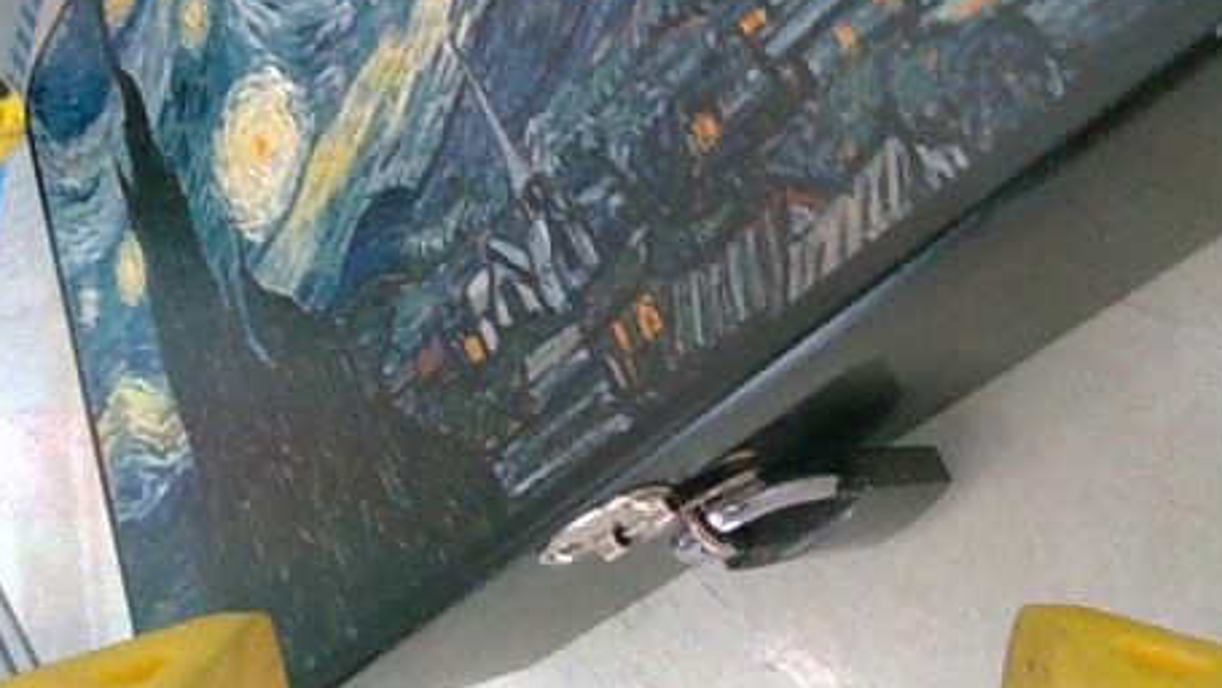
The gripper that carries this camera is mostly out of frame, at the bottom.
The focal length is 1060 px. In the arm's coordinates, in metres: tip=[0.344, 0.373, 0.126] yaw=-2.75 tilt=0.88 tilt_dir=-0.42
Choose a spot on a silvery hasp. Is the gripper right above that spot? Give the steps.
Silvery hasp: pixel (632, 528)
Where the gripper would land: (1057, 539)
Gap right in the picture: about -0.034 m
Gap up in the picture: about 0.007 m
Picture right, in the arm's axes = (cos(yaw), sin(yaw)) = (cos(-2.75), sin(-2.75)) = (-0.924, -0.382)
Picture up, in the arm's axes = (-sin(yaw), cos(yaw)) = (0.382, -0.924)
Move = gap right * picture right + gap up * picture up = -0.034 * (-0.924, -0.382) + 0.007 * (0.382, -0.924) = (0.034, 0.007) m
Goal = tip + move = (0.344, 0.373) + (0.034, 0.007) = (0.378, 0.380) m
Length of the move = sqrt(0.034^2 + 0.007^2) = 0.035 m
Lined up (within 0.02 m)? 0.035 >= 0.02, so no
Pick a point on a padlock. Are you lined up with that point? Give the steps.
Padlock: pixel (809, 493)
Where the gripper would land: (1057, 539)
Gap right in the picture: about -0.022 m
Gap up in the picture: about 0.010 m
Picture right, in the arm's axes = (cos(yaw), sin(yaw)) = (cos(-2.75), sin(-2.75)) = (-0.924, -0.382)
Picture up, in the arm's axes = (-sin(yaw), cos(yaw)) = (0.382, -0.924)
Move = gap right * picture right + gap up * picture up = -0.022 * (-0.924, -0.382) + 0.010 * (0.382, -0.924) = (0.024, -0.001) m
Goal = tip + move = (0.344, 0.373) + (0.024, -0.001) = (0.368, 0.372) m
Length of the move = sqrt(0.024^2 + (-0.001)^2) = 0.024 m
Lined up (within 0.02 m)? 0.024 >= 0.02, so no
